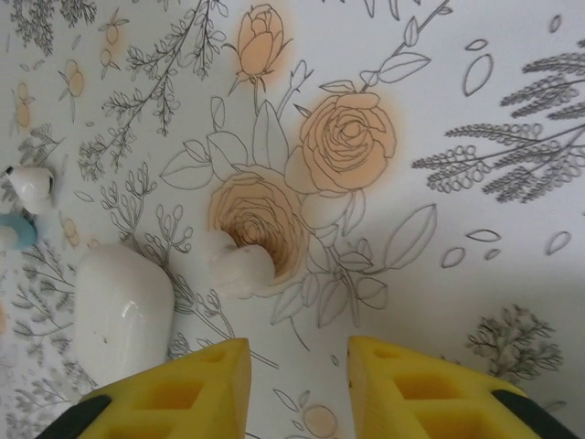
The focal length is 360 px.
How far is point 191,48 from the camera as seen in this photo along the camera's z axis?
11.5cm

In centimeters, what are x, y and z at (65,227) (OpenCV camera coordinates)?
(-11.1, 0.4, 17.0)

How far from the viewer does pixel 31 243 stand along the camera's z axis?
0.18 m

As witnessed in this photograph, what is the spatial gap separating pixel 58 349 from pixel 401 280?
197 mm

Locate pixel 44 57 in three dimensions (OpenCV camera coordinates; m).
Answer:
(-0.111, -0.072, 0.156)

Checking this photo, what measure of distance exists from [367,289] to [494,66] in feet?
0.20

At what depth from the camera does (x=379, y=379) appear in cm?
6.8

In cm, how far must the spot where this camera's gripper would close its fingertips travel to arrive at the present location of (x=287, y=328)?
2.3

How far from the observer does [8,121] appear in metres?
0.18

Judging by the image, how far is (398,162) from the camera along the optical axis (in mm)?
90

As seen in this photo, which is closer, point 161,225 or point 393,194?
point 393,194

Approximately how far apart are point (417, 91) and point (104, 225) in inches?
5.36

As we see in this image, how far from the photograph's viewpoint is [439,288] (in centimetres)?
9.0

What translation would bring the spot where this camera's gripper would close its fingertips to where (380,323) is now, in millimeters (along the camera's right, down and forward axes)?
(23, -7, 6)

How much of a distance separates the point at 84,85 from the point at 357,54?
0.12 meters

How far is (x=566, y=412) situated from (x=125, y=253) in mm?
141

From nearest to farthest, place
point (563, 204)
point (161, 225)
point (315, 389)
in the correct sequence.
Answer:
point (563, 204)
point (315, 389)
point (161, 225)

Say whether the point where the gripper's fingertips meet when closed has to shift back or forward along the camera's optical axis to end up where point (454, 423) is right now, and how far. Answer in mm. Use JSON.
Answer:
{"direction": "back", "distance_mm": 35}

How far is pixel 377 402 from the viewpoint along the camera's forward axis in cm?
6.3

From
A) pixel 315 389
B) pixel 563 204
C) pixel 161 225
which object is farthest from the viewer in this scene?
pixel 161 225

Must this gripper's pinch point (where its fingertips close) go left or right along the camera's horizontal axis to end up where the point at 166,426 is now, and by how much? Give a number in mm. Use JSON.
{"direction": "left", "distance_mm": 22}

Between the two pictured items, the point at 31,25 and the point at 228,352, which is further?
the point at 31,25

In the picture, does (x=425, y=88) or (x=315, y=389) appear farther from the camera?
(x=315, y=389)

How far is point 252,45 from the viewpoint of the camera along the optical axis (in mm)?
104

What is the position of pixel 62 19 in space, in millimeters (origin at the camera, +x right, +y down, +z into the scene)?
(-96, -82, 145)

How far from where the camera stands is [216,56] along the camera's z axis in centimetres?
11.1
